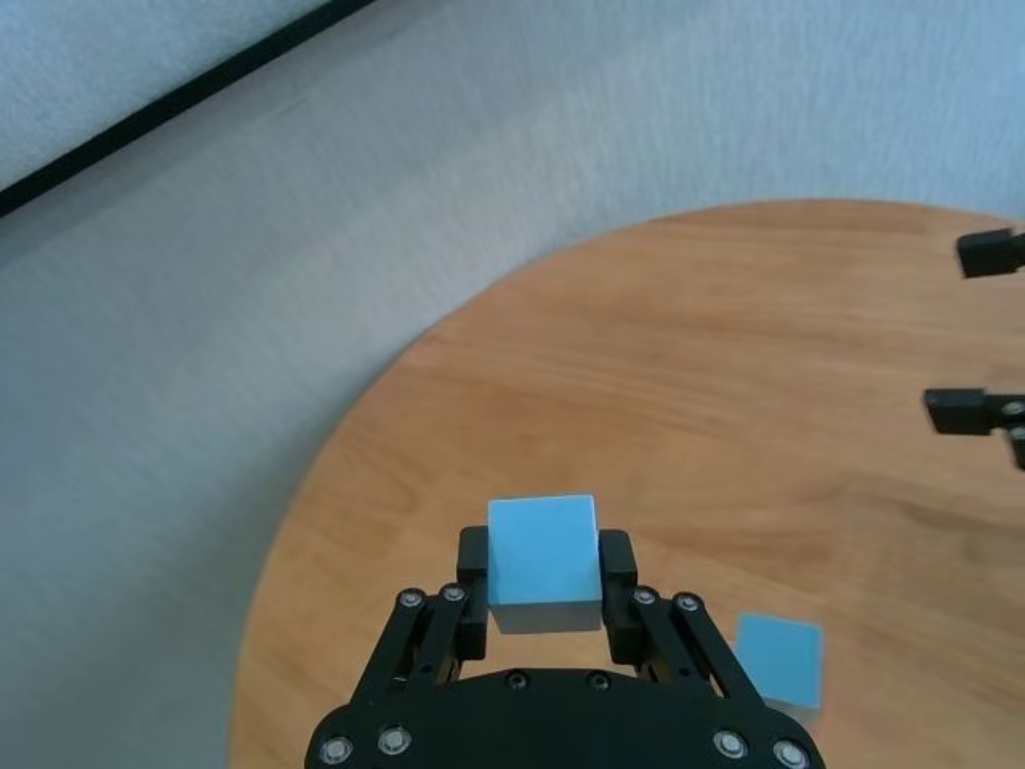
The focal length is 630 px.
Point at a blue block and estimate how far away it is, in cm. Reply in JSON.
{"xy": [542, 537], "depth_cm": 16.5}
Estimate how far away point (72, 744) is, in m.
0.587
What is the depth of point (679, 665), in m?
0.123
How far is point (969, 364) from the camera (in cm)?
35.2
